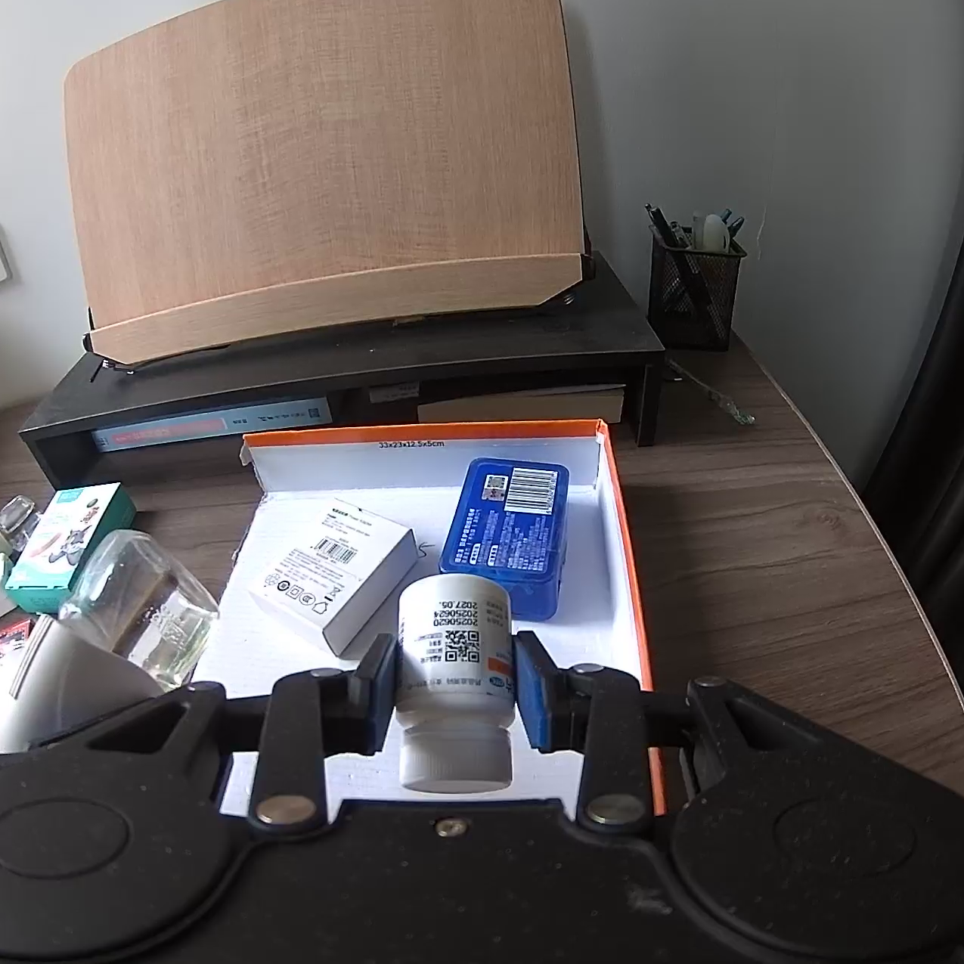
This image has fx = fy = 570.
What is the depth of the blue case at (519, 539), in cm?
29.2
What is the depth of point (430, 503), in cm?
35.5
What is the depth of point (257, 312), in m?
0.37
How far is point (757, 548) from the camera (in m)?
0.30
